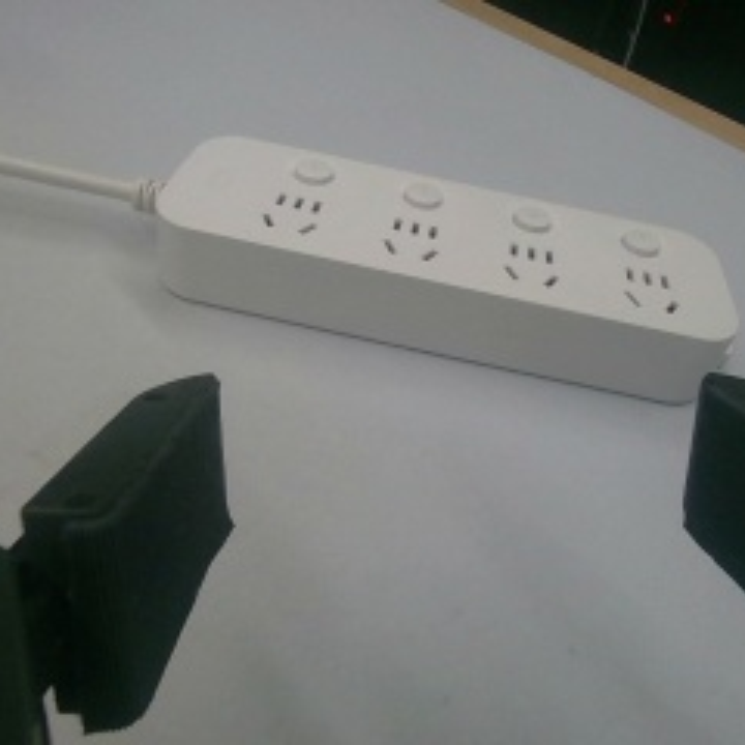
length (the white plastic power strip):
0.190 m.
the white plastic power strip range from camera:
0.218 m.
